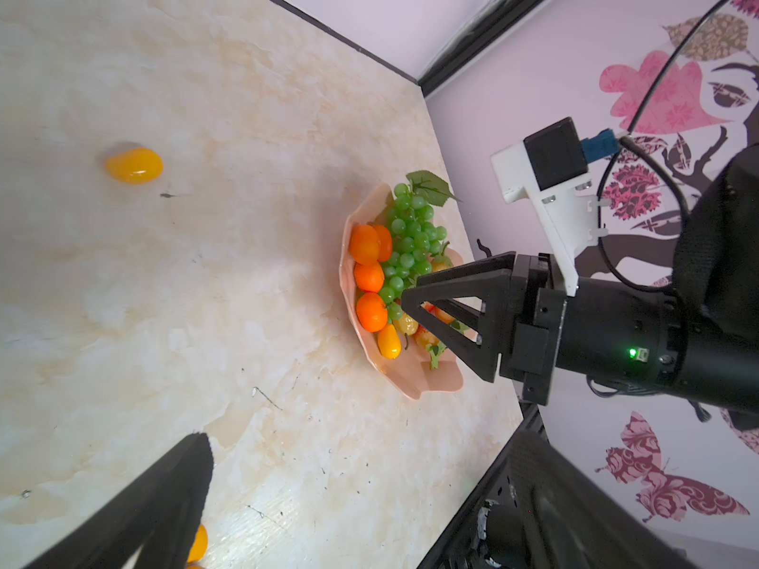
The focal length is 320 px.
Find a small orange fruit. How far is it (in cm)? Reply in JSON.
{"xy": [370, 307], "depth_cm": 36.4}
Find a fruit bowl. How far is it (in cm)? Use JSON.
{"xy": [408, 372], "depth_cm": 38.2}
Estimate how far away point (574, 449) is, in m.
0.654
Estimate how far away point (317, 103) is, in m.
0.457
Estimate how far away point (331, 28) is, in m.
0.569
